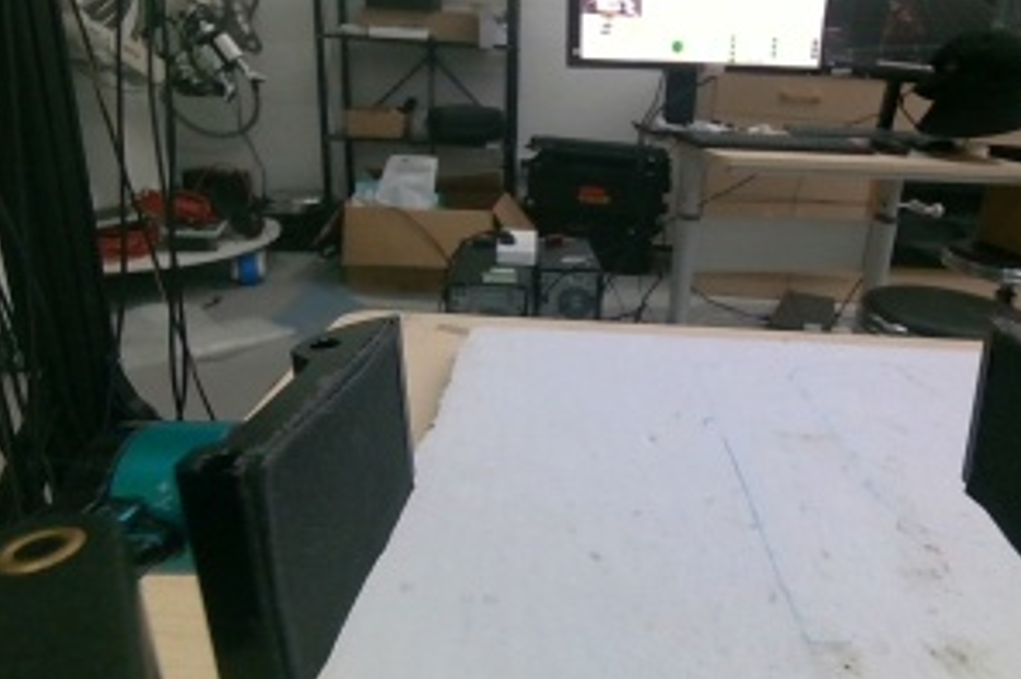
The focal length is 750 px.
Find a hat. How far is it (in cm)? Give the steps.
Location: (984, 60)
Endpoints: (976, 34), (986, 133)
Size in pixels = √((986 − 976)² + (133 − 34)²) = 100 px
True size ≈ 21.6 cm
Distance from the camera = focal length × true size ÷ size in pixels = 750 × 21.6 ÷ 100 = 162.0 cm
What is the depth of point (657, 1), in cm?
170.0
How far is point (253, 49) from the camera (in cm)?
283.3
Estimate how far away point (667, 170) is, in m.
2.609
